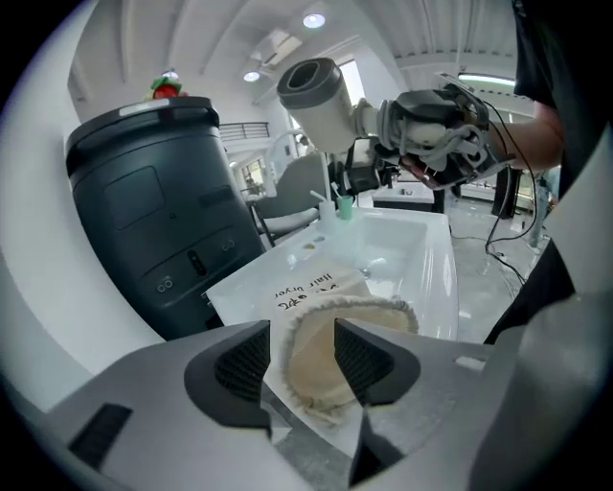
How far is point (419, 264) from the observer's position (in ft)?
1.01

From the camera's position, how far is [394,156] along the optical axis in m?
0.15

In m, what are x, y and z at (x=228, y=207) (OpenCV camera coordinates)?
(-0.264, -0.132, 0.457)

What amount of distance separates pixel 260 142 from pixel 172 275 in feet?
23.54

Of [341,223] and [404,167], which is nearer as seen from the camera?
[404,167]

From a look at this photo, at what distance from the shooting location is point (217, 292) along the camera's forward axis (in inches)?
12.68

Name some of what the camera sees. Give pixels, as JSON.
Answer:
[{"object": "dryer", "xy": [320, 91]}]

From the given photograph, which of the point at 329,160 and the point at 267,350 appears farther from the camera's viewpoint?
the point at 329,160

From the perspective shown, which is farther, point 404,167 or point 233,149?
point 233,149

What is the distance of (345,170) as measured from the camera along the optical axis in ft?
4.17

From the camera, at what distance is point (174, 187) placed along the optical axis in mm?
307

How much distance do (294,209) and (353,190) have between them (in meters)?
0.98

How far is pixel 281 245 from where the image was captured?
0.48 metres

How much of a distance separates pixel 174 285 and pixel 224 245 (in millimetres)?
203

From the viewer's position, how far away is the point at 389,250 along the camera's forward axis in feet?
1.88

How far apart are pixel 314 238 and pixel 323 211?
101mm

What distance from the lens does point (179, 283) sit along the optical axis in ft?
1.13

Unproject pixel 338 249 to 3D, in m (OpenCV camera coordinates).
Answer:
(0.117, 0.014, 0.499)
